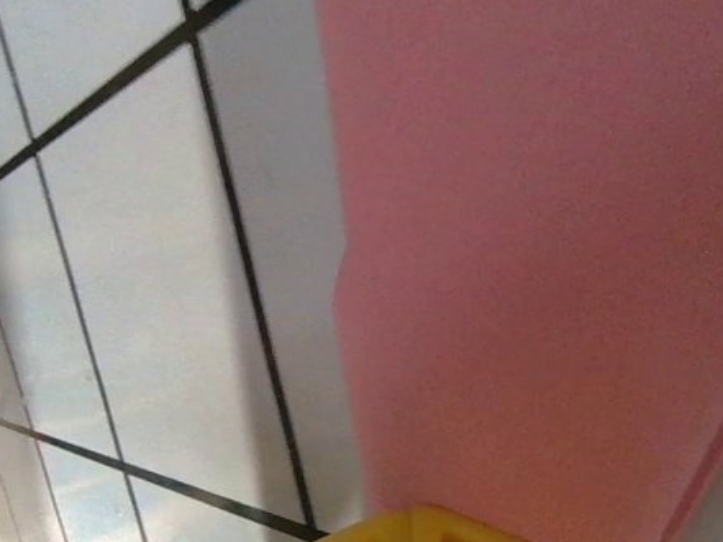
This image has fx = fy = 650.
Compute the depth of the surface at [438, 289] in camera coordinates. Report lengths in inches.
From the viewpoint of this photo, the surface at [438, 289] is 3 inches away.
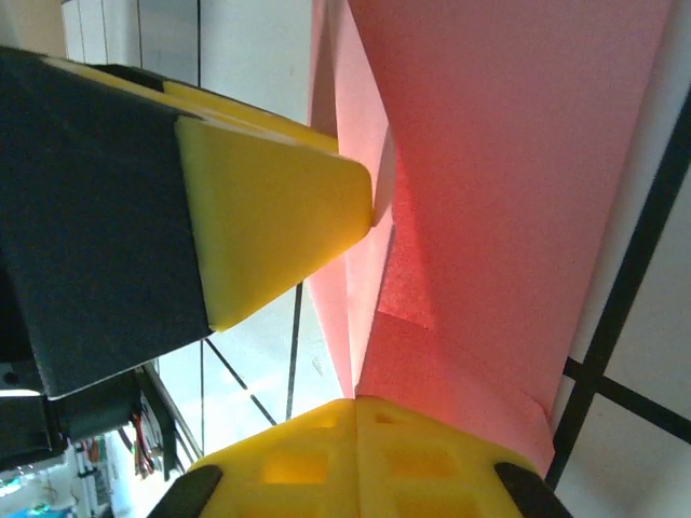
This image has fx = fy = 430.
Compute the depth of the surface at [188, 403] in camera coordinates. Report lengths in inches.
From the viewpoint of this photo, the surface at [188, 403] is 12 inches away.
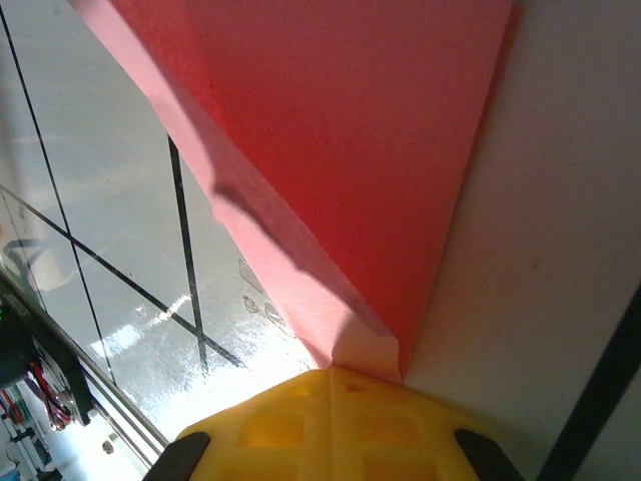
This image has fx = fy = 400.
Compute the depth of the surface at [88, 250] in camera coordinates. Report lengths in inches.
From the viewpoint of this photo, the surface at [88, 250] is 7 inches away.
